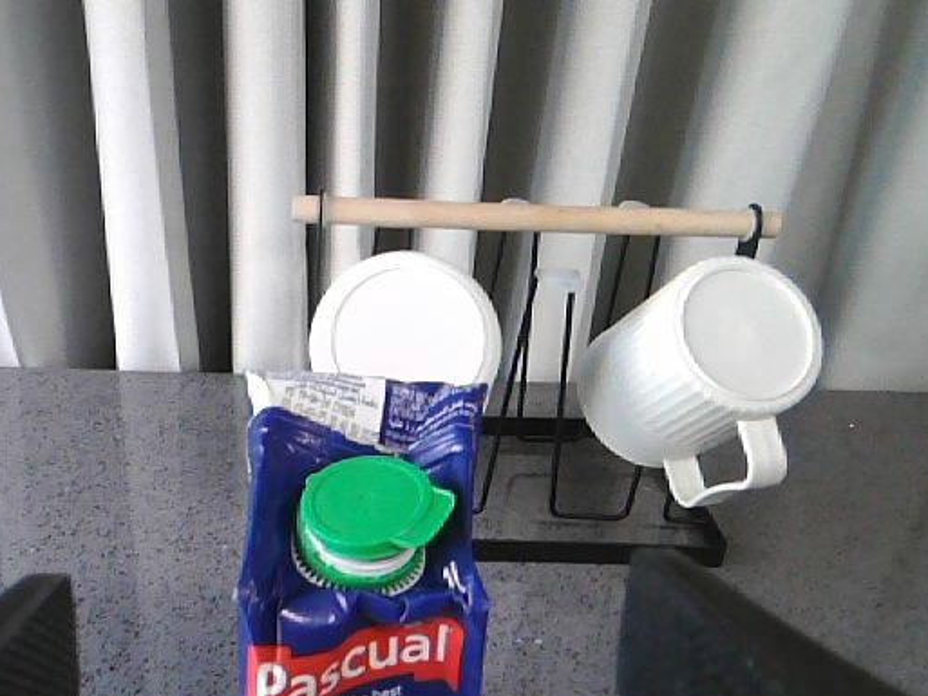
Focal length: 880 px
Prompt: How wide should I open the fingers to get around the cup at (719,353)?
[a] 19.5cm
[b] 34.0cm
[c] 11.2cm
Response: c

